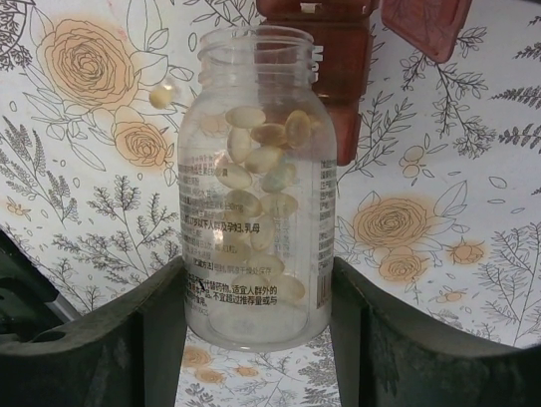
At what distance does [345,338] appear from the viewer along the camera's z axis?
111 millimetres

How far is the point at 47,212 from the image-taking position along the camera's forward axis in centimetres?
22.6

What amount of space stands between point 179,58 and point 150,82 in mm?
18

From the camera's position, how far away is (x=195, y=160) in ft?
0.361

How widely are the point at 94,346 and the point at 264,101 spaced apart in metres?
0.075

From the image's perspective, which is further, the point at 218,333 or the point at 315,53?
the point at 315,53

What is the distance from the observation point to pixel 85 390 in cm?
5.9

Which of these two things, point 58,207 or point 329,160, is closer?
point 329,160

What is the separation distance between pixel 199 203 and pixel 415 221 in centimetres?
15.2

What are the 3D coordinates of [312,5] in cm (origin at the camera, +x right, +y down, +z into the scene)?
(1.3, -6.3, 12.7)

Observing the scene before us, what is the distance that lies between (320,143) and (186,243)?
0.050 m

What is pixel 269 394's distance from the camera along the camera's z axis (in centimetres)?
39.0

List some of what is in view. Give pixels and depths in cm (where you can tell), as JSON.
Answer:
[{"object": "dark-red pill box", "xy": [335, 44], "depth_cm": 13.6}, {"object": "loose pill", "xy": [163, 94], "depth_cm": 17.5}, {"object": "clear bottle", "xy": [255, 184]}, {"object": "flowered cloth", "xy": [87, 64], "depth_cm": 16.6}]

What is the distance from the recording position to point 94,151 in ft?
0.643

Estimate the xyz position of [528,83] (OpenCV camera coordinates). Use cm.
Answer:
(10.9, -5.0, 16.8)

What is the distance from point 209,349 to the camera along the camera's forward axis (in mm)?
331

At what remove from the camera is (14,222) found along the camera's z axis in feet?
0.762

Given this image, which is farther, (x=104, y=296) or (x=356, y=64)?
(x=104, y=296)
